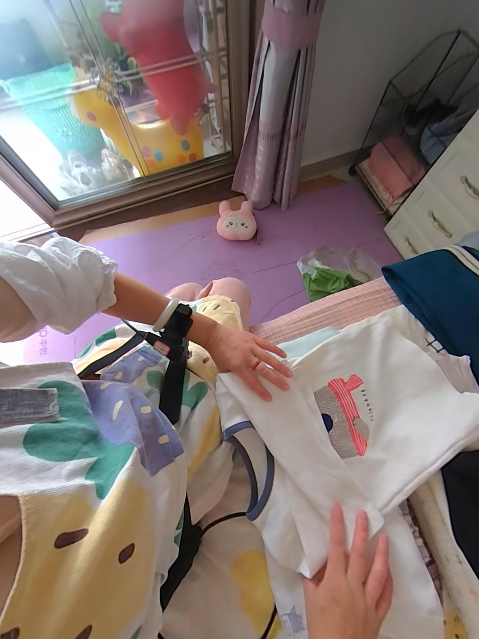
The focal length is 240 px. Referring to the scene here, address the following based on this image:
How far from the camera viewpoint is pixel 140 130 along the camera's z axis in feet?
3.663

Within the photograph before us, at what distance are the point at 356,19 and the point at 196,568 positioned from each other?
1.548 m

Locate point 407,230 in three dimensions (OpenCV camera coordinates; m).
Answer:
(0.782, -0.413, 1.103)

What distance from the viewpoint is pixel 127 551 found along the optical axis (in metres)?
0.163

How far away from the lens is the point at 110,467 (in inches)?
7.67

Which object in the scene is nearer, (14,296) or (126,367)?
(14,296)

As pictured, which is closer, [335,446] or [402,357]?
[335,446]

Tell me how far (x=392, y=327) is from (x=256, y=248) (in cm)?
82.7

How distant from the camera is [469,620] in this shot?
0.304 meters

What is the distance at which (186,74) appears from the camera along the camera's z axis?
1.061m

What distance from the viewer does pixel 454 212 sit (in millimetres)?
905

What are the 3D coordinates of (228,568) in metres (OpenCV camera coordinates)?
(-0.017, 0.394, 0.375)

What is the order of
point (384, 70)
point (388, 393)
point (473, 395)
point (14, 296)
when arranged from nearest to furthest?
point (14, 296)
point (473, 395)
point (388, 393)
point (384, 70)

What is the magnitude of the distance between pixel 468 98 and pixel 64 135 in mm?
1802

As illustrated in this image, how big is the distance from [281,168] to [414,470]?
46.11 inches

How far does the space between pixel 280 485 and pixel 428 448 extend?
223mm

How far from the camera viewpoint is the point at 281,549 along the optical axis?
346 millimetres

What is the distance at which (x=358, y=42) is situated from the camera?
87.6 cm

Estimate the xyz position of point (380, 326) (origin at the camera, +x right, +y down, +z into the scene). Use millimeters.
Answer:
(292, 14, 490)

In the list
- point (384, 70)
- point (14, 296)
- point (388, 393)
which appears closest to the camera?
point (14, 296)

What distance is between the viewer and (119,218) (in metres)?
1.212

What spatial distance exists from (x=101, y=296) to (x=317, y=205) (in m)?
1.267

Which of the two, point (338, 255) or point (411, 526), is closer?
point (411, 526)
